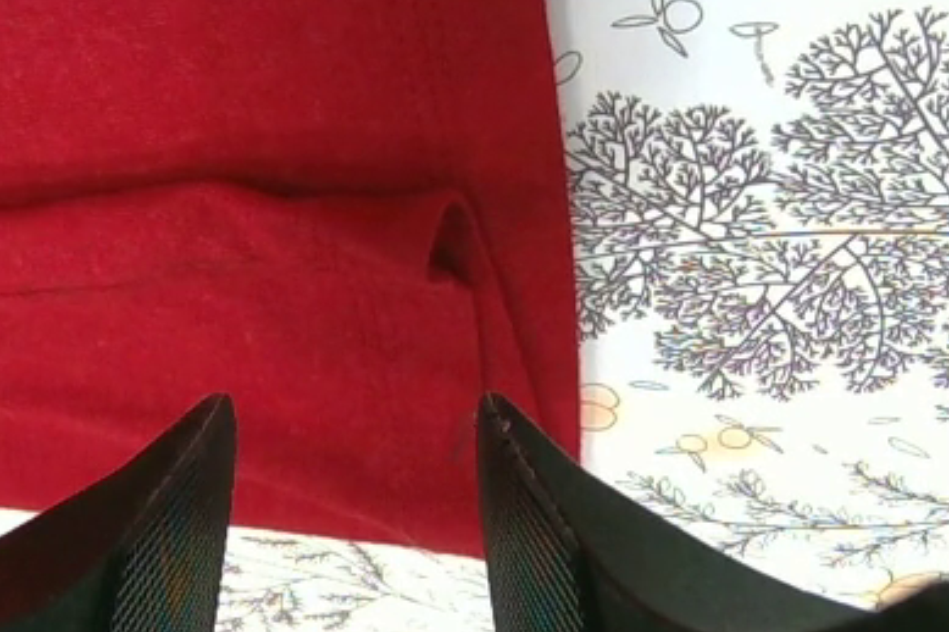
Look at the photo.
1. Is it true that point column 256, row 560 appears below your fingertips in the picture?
yes
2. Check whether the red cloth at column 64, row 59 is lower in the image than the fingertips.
no
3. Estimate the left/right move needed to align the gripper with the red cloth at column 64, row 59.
5.4 cm to the left
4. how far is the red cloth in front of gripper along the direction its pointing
6.4 cm
